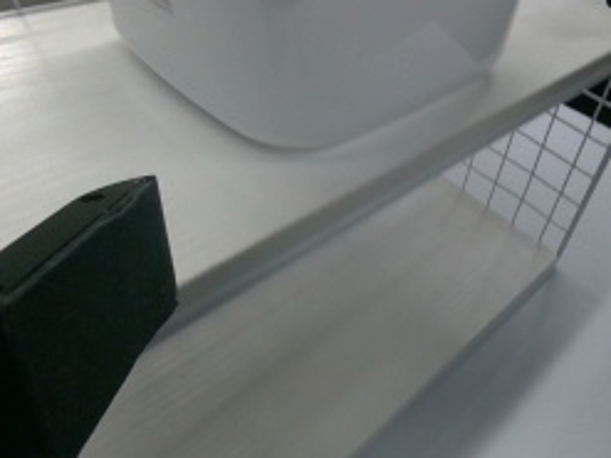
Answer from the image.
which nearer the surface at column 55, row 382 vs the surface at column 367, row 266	surface at column 55, row 382
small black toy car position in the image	Not in view.
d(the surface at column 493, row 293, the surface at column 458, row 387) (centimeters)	7
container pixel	column 317, row 16
